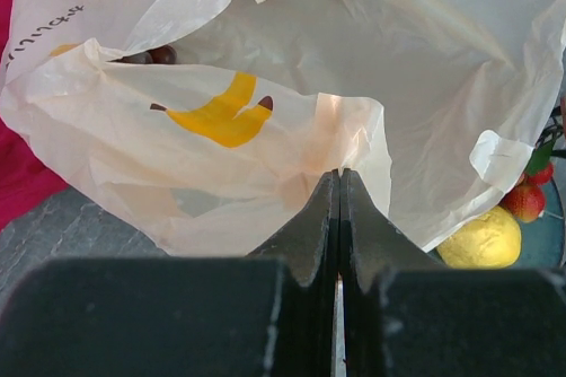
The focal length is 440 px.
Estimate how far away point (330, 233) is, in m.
0.10
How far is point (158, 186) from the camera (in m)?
0.21
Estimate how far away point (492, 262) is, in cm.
39.3
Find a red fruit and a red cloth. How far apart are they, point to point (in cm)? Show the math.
Red fruit: pixel (523, 202), depth ≈ 42.1 cm
Red cloth: pixel (15, 181), depth ≈ 32.8 cm
Offset across the image ≈ 41.9 cm
Depth offset = 42.1 − 32.8 = 9.3 cm
Distance = √(offset across the image² + depth offset²) = √(41.9² + 9.3²) = 42.9 cm
